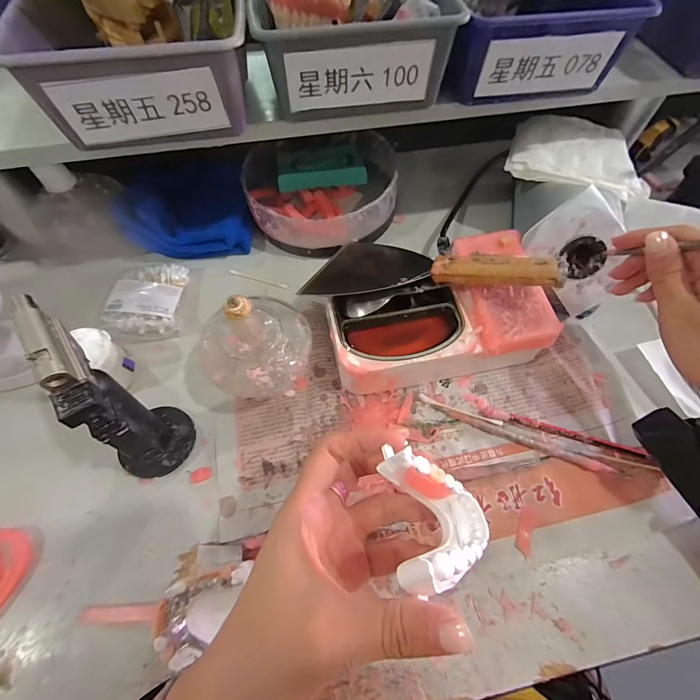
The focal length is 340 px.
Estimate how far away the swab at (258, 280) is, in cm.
38.6
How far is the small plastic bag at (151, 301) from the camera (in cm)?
35.4
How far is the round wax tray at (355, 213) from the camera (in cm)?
41.9
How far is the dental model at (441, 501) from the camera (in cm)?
17.7
